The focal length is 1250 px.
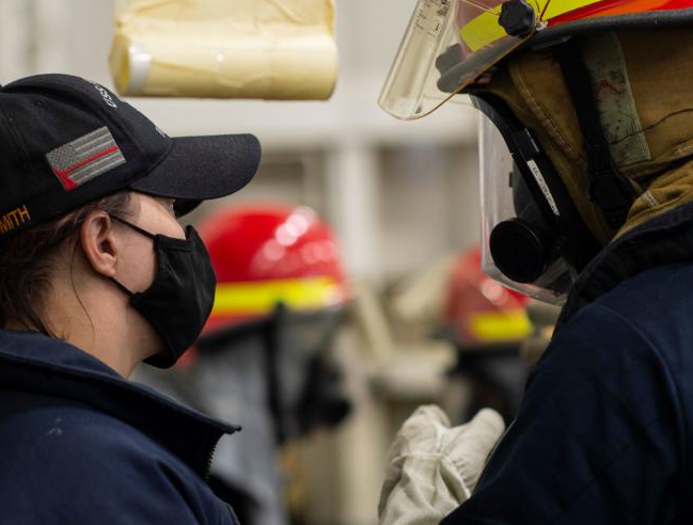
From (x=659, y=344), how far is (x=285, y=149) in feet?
26.2

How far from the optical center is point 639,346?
5.21ft

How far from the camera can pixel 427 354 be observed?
9.00 metres

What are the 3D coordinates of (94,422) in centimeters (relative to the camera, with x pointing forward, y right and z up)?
(158, -32, -20)

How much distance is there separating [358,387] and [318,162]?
2570mm

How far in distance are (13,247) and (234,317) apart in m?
3.66

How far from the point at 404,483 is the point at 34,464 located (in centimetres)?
69

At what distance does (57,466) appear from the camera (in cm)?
153

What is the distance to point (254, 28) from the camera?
221 cm

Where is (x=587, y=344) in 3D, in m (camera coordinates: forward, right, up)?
(1.63, 0.31, -0.11)

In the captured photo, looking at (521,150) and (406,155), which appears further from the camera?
(406,155)

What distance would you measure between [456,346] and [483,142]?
4.28 metres

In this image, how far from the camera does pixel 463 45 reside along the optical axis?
2.08m

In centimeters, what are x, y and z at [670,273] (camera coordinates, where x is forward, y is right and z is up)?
(167, 43, -1)

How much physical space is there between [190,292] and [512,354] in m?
4.53

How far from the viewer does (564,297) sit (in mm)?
2184

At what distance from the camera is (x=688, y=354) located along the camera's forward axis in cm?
158

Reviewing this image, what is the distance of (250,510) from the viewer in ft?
15.8

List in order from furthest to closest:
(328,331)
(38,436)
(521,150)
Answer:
(328,331)
(521,150)
(38,436)

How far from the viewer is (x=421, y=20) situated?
7.19 ft

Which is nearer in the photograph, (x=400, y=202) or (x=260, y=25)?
(x=260, y=25)

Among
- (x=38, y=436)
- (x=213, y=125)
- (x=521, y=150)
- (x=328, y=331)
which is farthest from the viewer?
(x=213, y=125)

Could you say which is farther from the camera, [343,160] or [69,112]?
[343,160]
